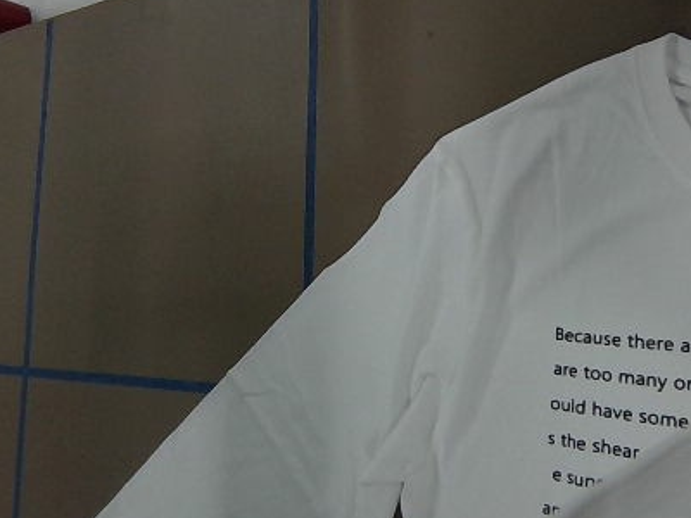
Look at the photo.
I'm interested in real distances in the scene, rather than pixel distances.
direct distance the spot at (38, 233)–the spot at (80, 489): 27.8 cm
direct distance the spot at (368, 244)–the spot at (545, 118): 17.5 cm
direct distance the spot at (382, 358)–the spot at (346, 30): 27.2 cm
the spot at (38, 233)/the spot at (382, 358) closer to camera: the spot at (382, 358)
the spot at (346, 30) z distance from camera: 66.0 cm
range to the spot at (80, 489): 84.5 cm
